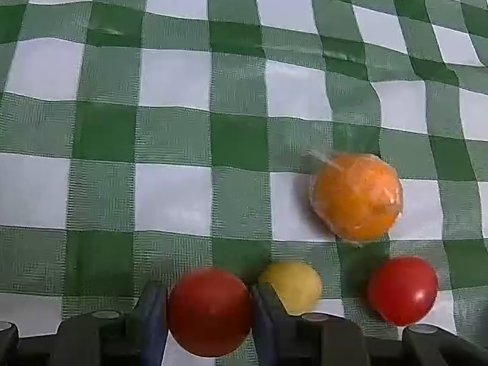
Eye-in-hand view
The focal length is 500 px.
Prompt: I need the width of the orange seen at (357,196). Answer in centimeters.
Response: 3.9

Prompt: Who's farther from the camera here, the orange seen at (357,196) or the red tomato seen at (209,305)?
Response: orange

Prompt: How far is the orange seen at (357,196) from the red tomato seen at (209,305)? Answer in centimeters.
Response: 8.9

